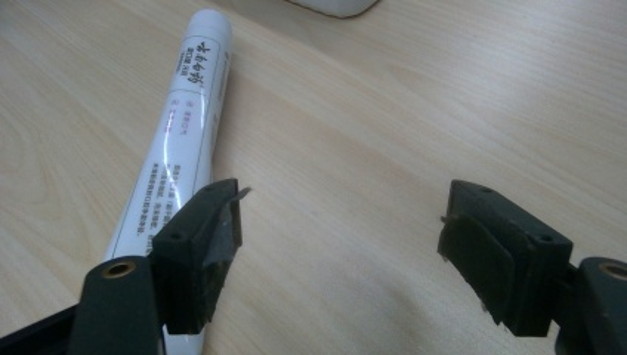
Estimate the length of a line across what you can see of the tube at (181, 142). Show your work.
True size ≈ 2.7 cm
Opposite edges: (155, 133), (211, 153)
Apparent size = √((211 - 155)² + (153 - 133)²) = 59 px
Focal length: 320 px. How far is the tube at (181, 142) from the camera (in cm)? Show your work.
Distance from the camera = focal length · true size / apparent size = 320 · 2.7 / 59 = 14.6 cm
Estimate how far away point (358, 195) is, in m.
0.158
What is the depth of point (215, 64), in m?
0.176
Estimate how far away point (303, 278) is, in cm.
13.7
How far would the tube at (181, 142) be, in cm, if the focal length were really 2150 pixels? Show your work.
Distance from the camera = focal length · true size / apparent size = 2150 · 2.7 / 59 = 98.4 cm
